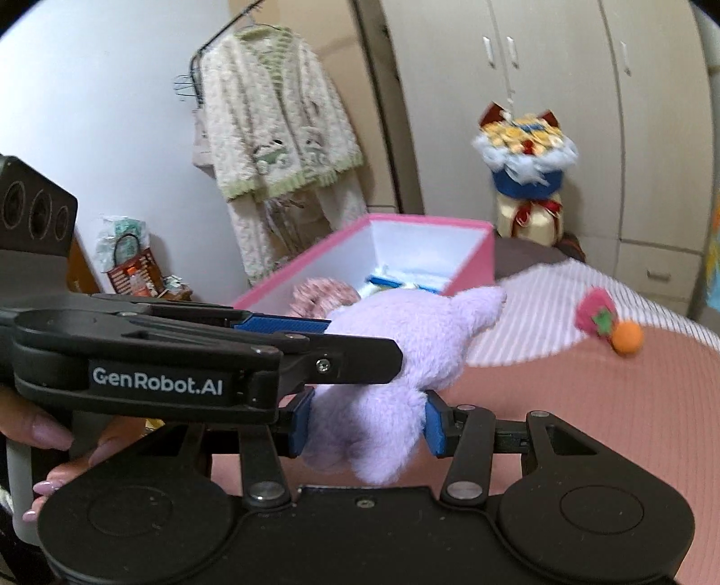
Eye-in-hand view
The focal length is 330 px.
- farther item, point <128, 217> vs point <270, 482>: point <128, 217>
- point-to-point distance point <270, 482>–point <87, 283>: 61.7 in
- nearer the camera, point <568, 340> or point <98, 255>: point <568, 340>
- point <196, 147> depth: 51.7 in
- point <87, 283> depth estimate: 42.5 in
